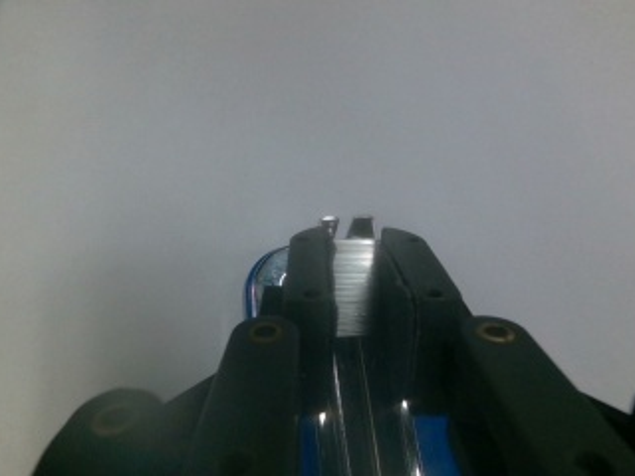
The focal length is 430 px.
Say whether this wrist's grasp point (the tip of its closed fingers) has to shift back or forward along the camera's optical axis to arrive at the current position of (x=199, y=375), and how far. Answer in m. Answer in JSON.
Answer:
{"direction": "forward", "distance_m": 0.019}

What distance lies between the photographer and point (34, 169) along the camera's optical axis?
159 millimetres

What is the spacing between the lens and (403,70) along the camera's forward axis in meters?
0.193

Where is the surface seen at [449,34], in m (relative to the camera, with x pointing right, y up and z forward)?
(0.063, 0.097, 0.205)

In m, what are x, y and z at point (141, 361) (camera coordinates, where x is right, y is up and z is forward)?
(-0.054, -0.038, 0.132)

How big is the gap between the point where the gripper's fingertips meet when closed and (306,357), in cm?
4.3

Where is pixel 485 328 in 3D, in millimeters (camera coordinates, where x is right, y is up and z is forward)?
(27, -14, 69)

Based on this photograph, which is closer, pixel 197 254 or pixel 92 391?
pixel 92 391

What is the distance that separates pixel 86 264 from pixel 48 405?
45 millimetres

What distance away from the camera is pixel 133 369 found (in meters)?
0.131

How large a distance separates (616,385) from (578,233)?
0.181ft

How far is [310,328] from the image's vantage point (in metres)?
0.074

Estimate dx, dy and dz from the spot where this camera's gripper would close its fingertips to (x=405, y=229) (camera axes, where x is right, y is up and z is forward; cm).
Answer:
(2.4, 1.0, 4.6)

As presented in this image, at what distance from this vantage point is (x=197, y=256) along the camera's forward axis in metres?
0.148

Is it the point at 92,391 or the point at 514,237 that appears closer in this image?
the point at 92,391

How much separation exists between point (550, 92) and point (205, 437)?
20.6 centimetres

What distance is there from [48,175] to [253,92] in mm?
85

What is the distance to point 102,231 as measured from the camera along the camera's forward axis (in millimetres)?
150

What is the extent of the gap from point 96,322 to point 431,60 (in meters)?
0.174

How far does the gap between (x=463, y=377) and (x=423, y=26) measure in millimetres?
189

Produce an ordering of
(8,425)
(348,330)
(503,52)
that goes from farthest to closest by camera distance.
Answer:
(503,52)
(8,425)
(348,330)

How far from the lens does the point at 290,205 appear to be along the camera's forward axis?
0.522ft

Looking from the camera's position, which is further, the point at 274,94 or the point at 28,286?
the point at 274,94

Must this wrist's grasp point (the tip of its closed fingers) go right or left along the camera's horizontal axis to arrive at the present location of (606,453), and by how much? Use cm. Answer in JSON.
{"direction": "right", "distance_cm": 2.3}

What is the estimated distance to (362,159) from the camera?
0.170 meters

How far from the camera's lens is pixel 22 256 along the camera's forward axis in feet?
0.473

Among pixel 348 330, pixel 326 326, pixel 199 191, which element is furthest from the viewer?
pixel 199 191
